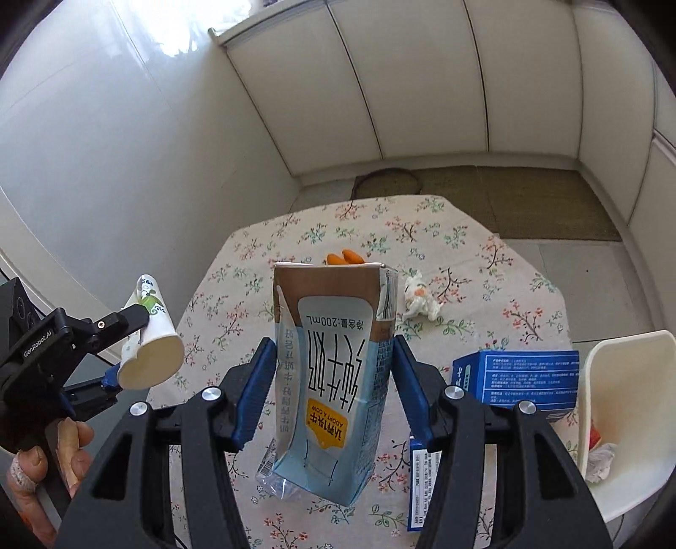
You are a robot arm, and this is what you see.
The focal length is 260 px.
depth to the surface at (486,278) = 28.9 centimeters
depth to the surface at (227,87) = 65.8 centimeters
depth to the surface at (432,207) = 38.8 centimeters
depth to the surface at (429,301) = 27.5 centimeters
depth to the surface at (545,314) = 22.6 centimeters
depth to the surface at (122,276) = 43.0 centimeters
